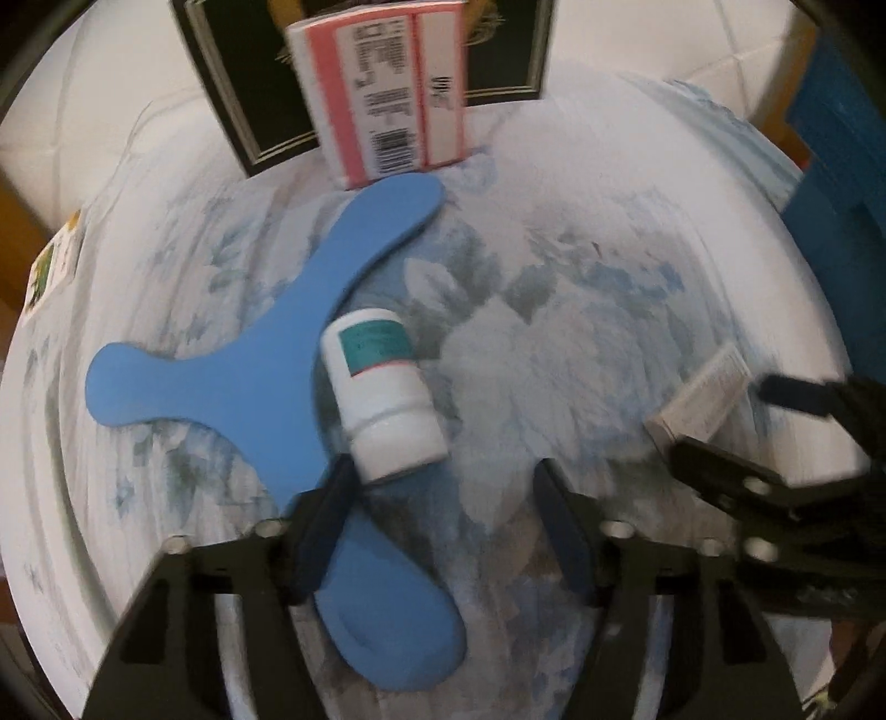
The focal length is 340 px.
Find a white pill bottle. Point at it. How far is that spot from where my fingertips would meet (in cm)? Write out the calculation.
Where the fingertips would meet: at (440, 462), depth ~ 13.1 cm
White pill bottle: at (382, 387), depth ~ 11.6 cm
Ahead = object depth - fingertip depth = 11.6 - 13.1 = -1.5 cm
Right of the fingertips ~ -2.0 cm
Down from the fingertips ~ -3.0 cm
Distance = sqrt(ahead**2 + right**2 + down**2) = sqrt((-1.5)**2 + (-2.0)**2 + (-3.0)**2) = 3.9 cm
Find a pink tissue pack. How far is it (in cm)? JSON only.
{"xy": [382, 83], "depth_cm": 12.3}
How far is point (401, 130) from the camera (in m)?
0.155
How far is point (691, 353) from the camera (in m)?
0.145
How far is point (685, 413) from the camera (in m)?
0.123
